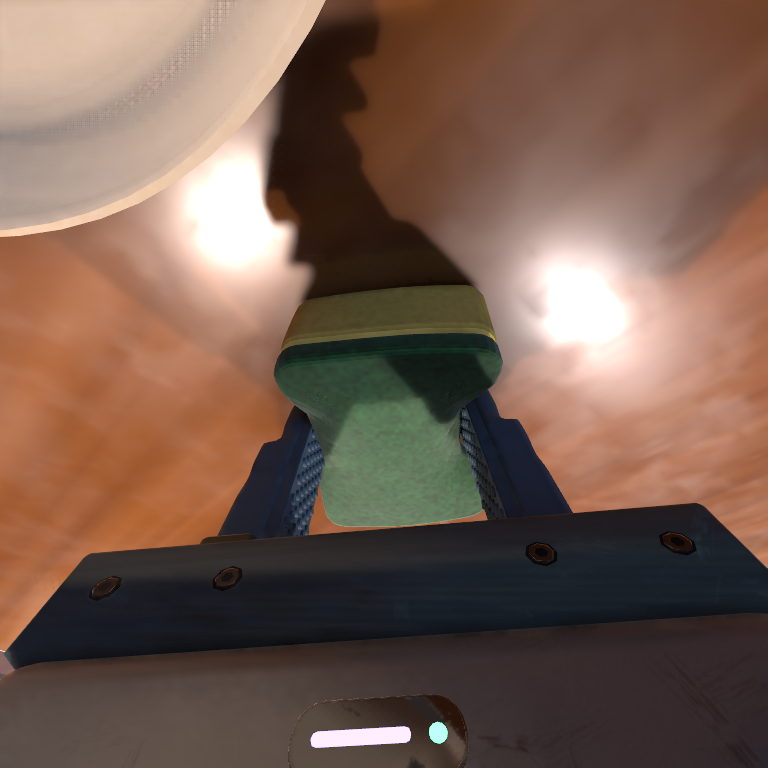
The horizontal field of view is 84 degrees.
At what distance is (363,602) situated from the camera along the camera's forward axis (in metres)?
0.062

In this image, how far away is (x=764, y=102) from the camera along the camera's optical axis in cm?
10.4

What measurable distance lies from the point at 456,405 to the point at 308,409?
46 mm

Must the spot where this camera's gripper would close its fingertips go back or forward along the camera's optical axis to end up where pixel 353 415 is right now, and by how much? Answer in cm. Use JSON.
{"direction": "back", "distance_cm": 3.3}

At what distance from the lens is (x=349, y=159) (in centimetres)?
10.9

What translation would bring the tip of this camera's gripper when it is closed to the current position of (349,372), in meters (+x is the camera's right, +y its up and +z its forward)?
(-0.012, 0.015, -0.046)

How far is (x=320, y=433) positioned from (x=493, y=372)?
0.060 meters

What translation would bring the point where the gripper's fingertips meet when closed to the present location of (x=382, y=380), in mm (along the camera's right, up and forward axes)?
(-3, 13, -43)

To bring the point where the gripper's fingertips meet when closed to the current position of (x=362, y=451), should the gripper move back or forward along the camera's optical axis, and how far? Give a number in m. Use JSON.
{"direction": "back", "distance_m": 0.019}

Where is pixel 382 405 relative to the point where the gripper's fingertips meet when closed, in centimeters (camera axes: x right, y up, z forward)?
(-0.3, 0.5, -3.6)

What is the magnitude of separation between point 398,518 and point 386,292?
93 mm

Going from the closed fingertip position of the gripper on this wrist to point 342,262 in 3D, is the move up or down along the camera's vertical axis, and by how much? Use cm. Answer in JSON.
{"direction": "up", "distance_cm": 4.9}

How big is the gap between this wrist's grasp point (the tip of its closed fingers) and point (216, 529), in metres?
0.144

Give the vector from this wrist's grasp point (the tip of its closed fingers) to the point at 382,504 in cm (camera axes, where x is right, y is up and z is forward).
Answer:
(-0.3, -3.6, 0.3)

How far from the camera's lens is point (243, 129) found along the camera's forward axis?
103mm

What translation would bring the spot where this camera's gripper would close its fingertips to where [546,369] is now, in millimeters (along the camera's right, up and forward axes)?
(60, 17, 1)

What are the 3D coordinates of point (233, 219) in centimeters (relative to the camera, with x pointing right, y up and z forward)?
(-4.2, 4.6, 11.9)

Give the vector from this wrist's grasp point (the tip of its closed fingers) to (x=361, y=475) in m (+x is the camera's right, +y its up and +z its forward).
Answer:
(-0.011, -0.022, -0.009)

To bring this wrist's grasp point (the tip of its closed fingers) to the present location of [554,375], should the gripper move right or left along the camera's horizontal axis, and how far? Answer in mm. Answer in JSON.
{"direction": "right", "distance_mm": 64}

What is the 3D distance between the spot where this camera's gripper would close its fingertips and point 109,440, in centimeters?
12.3
